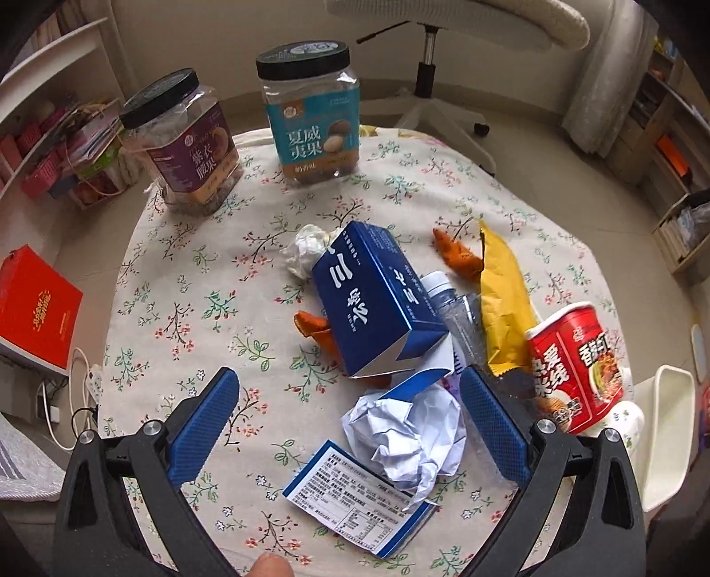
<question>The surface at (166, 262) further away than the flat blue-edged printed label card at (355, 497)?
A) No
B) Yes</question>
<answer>B</answer>
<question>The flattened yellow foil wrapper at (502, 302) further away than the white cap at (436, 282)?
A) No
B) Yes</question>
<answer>A</answer>
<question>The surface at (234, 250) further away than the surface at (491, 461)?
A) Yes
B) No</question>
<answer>A</answer>
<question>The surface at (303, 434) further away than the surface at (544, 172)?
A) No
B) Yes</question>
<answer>A</answer>
